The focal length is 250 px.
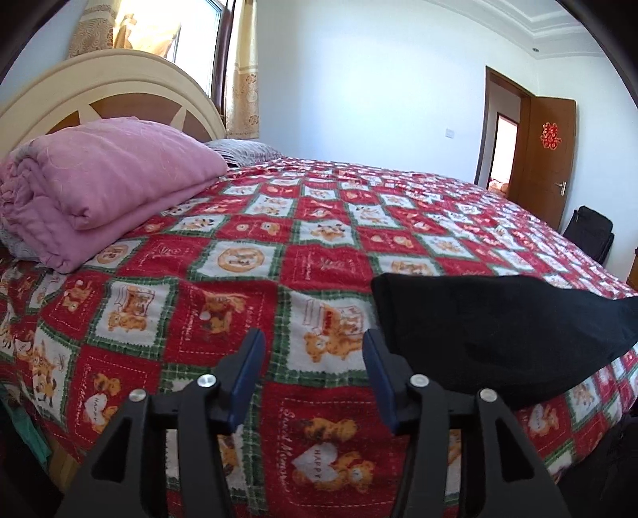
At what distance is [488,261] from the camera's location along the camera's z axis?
0.310 metres

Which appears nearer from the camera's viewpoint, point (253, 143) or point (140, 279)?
point (140, 279)

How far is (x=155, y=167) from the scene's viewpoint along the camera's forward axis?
318 mm

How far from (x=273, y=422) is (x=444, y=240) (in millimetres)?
373

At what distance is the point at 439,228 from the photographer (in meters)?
0.422

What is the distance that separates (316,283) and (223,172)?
55.9 cm

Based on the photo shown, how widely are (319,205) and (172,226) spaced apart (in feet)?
0.899

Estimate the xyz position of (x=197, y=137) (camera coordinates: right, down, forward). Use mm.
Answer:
(-620, -732, 1078)

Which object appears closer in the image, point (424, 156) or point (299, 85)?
point (299, 85)

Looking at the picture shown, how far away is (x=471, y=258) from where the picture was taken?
1.029 feet

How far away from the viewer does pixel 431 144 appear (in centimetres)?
202.9

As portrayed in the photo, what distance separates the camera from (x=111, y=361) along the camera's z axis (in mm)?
137

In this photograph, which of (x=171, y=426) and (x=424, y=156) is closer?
(x=171, y=426)

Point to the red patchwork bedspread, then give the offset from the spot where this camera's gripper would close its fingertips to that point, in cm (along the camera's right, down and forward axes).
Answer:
(239, 302), offset (-5.9, -1.0, 6.3)

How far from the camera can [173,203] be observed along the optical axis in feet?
1.345

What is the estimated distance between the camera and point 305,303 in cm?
20.2

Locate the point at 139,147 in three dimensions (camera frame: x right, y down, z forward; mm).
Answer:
(-281, -203, 286)

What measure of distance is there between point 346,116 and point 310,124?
0.349 meters
